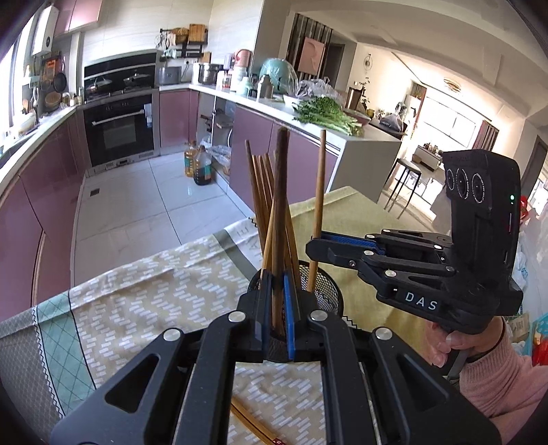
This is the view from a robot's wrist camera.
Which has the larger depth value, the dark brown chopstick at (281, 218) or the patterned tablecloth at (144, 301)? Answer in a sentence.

The patterned tablecloth is deeper.

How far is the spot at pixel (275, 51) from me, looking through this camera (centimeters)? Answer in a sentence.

The depth is 138.0 cm.

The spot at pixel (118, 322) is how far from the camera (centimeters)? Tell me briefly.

Around 19.2 cm.

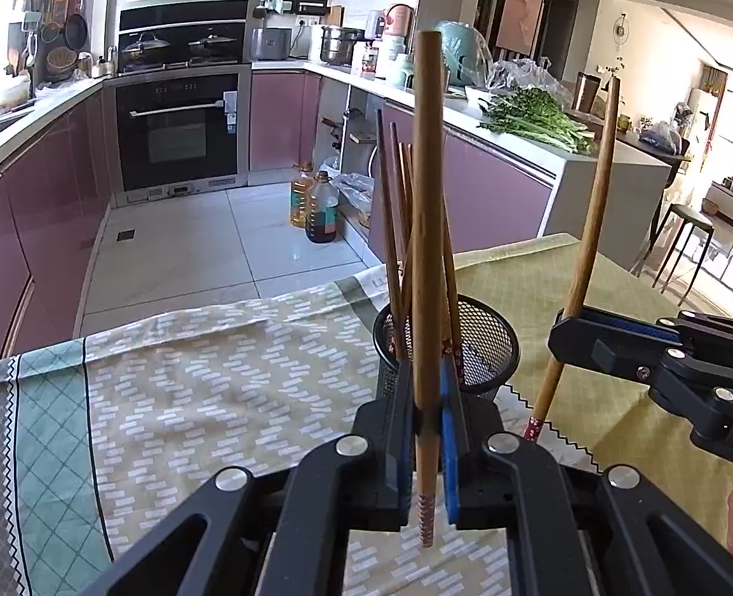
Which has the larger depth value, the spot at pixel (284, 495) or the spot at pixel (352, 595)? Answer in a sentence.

The spot at pixel (352, 595) is deeper.

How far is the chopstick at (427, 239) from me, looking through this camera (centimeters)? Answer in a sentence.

The depth is 8.7 cm.

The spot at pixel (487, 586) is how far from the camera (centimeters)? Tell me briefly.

Around 18.5 cm.

